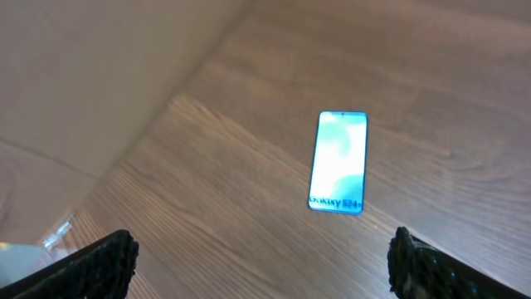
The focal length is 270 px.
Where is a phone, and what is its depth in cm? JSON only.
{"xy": [336, 196], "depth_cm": 38.2}
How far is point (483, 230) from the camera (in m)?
0.33
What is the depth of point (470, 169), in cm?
35.7
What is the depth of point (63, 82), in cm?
39.7
